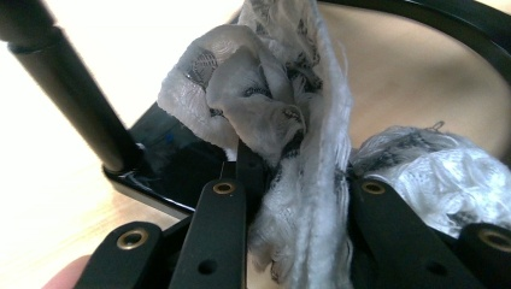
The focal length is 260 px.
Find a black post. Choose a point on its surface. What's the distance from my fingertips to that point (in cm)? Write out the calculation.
Where the fingertips would meet: at (278, 149), depth ~ 11.2 cm
Black post: at (40, 45), depth ~ 7.2 cm
Forward = object depth - fingertip depth = 7.2 - 11.2 = -4.0 cm
Right of the fingertips ~ -7.0 cm
Down from the fingertips ~ -3.0 cm
Distance = sqrt(forward**2 + right**2 + down**2) = sqrt((-4.0)**2 + (-7.0)**2 + (-3.0)**2) = 8.6 cm
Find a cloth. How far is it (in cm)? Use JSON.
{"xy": [254, 87], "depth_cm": 9.5}
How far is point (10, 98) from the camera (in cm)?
17.5
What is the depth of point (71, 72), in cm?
8.2
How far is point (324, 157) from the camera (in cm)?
7.4
